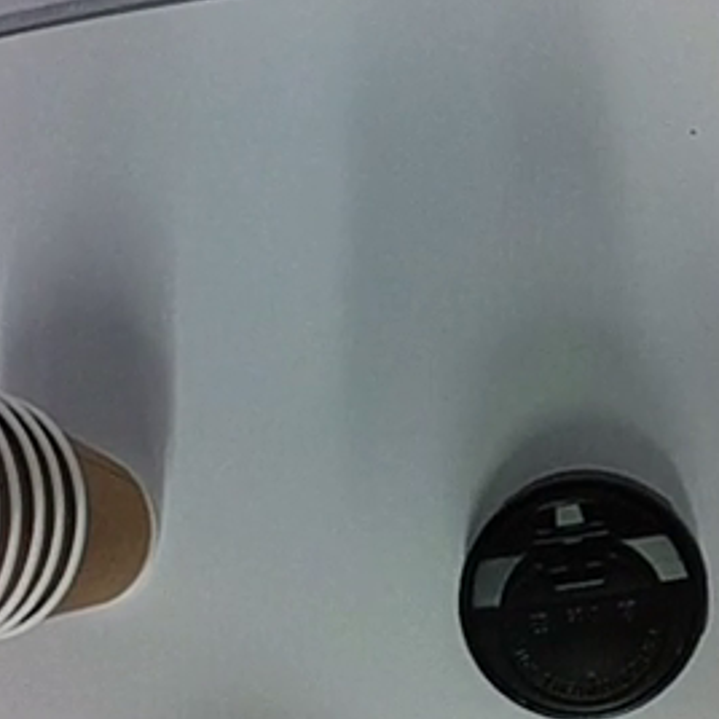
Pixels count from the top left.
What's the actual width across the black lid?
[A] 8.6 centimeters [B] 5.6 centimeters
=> [A]
